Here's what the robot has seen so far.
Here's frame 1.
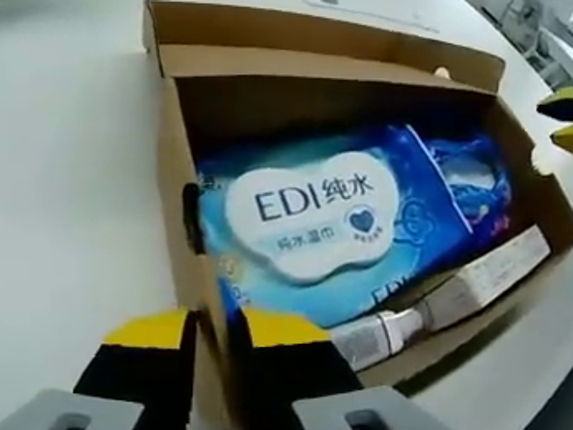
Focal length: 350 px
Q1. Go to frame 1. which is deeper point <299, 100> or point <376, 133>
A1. I'd go with point <376, 133>.

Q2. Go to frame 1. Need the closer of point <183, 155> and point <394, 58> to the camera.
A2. Point <183, 155> is nearer the lens.

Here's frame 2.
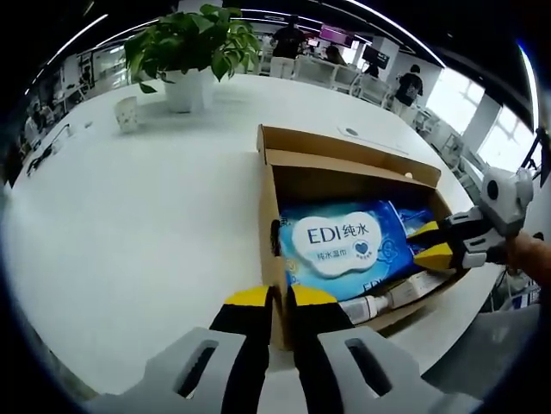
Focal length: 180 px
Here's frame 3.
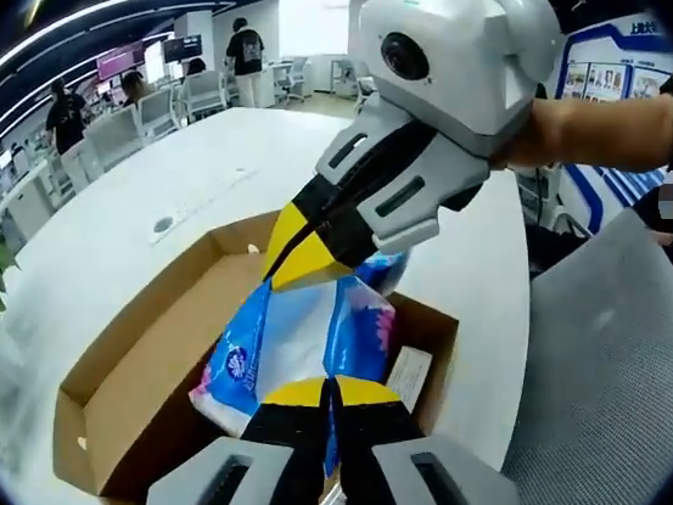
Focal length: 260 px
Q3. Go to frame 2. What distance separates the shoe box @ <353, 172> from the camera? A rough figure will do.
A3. Close to 19 centimeters.

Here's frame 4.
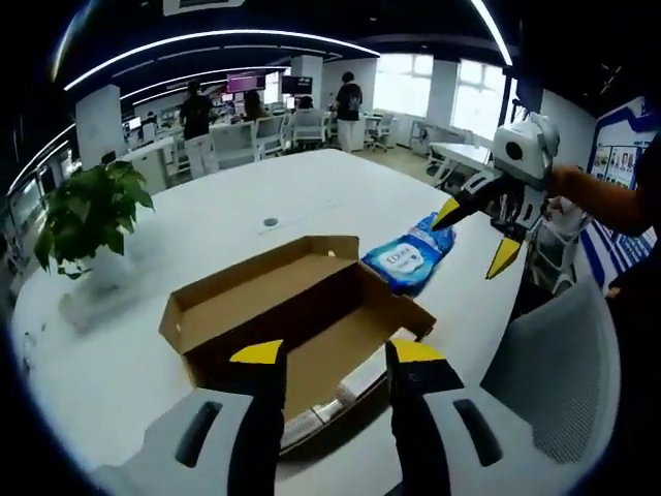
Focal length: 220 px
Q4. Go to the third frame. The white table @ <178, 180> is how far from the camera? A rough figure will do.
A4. The white table @ <178, 180> sits about 50 centimeters away.

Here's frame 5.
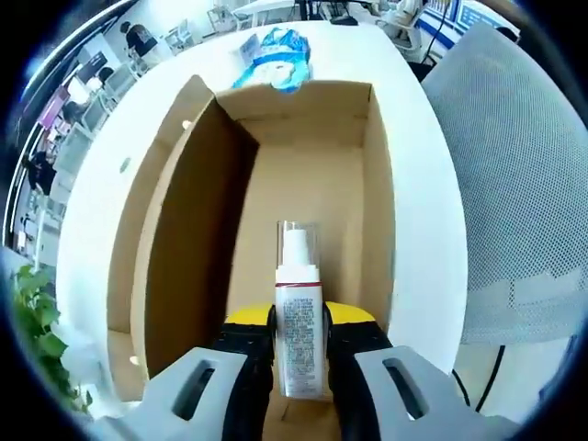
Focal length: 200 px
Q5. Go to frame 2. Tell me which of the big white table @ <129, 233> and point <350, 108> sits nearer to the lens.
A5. The big white table @ <129, 233> is closer to the camera.

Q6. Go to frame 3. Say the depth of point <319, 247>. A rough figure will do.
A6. About 12 centimeters.

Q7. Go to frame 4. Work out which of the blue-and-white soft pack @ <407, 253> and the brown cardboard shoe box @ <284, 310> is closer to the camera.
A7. the brown cardboard shoe box

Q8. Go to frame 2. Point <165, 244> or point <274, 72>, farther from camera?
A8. I'd go with point <274, 72>.

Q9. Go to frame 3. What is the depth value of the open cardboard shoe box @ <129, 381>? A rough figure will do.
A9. About 16 centimeters.

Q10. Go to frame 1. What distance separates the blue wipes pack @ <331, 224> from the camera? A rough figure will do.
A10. Approximately 20 centimeters.

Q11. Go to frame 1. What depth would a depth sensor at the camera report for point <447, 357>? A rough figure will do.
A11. Looks like 23 centimeters.

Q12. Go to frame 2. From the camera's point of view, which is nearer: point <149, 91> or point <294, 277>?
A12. The nearer one is point <294, 277>.

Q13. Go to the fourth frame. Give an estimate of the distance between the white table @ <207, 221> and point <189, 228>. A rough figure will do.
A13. Roughly 6 centimeters in a straight line.

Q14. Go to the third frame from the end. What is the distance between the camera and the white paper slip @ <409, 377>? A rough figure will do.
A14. Roughly 17 centimeters.

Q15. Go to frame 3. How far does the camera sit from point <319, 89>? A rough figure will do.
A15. Roughly 445 centimeters from the viewpoint.

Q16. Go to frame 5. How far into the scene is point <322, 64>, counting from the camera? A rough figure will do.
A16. 29 centimeters.

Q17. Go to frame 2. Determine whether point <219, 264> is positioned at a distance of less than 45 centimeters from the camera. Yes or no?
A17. yes

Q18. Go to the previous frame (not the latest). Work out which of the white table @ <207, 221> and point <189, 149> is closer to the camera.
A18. Closer: the white table @ <207, 221>

